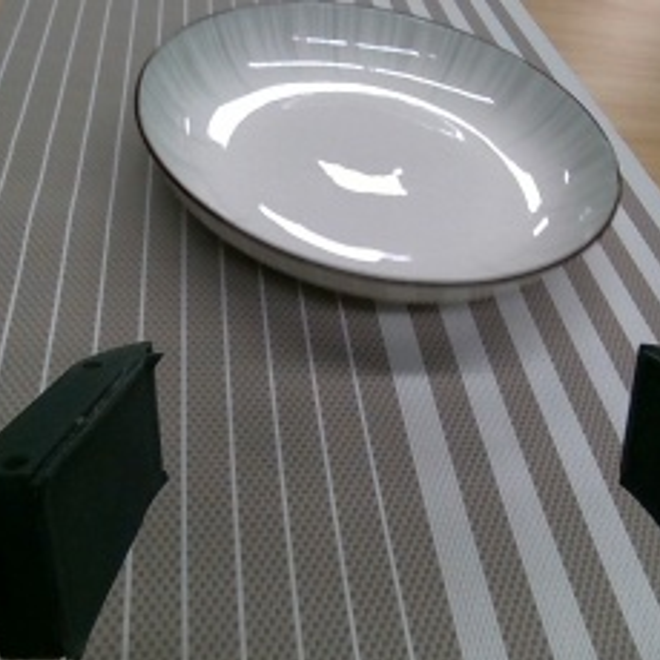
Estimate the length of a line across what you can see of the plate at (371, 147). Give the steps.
Real size ~ 16.8 cm
Edges: (138, 94), (612, 213)
Size in the image = sqrt((612 - 138)**2 + (213 - 94)**2) = 489 px
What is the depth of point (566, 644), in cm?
15.1
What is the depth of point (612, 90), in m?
0.344
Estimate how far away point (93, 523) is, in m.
0.071
